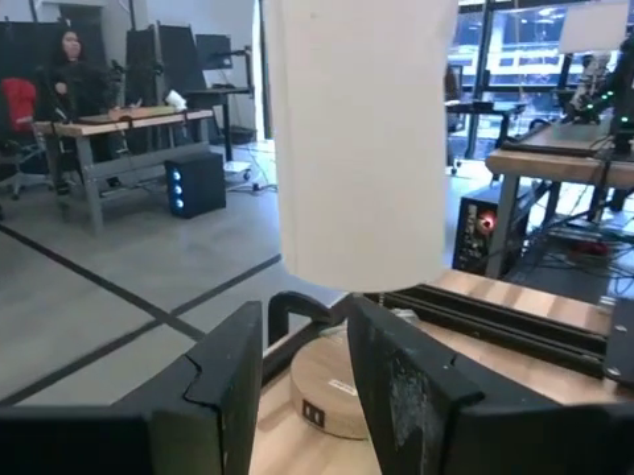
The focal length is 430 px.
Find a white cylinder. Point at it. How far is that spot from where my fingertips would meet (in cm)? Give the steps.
Where the fingertips would meet: at (310, 316), depth ≈ 11.0 cm
White cylinder: at (357, 52), depth ≈ 30.0 cm
Forward = object depth - fingertip depth = 30.0 - 11.0 = 19.0 cm
Right of the fingertips ≈ 5.1 cm
Down from the fingertips ≈ -15.3 cm
Distance = √(forward² + right² + down²) = √(19.0² + 5.1² + (-15.3)²) = 24.9 cm
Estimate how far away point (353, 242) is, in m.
0.35
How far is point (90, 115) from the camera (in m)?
3.50
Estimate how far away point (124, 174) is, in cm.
362.1
